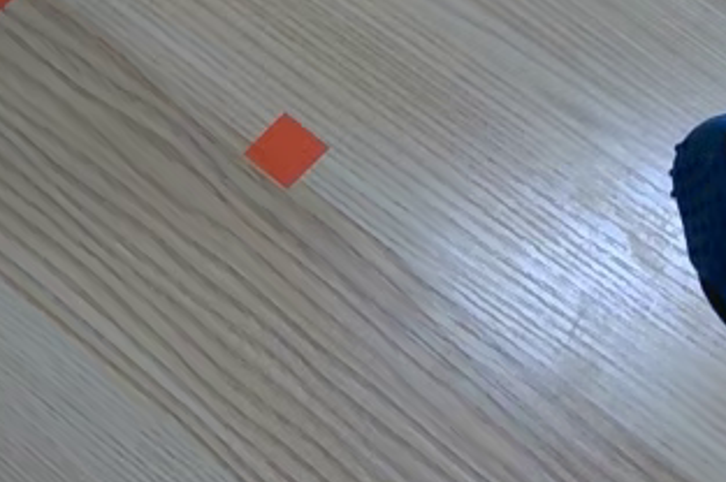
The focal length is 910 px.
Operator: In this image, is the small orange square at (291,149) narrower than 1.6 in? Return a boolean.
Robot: true
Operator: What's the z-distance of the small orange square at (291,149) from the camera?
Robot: That's 11.7 in.
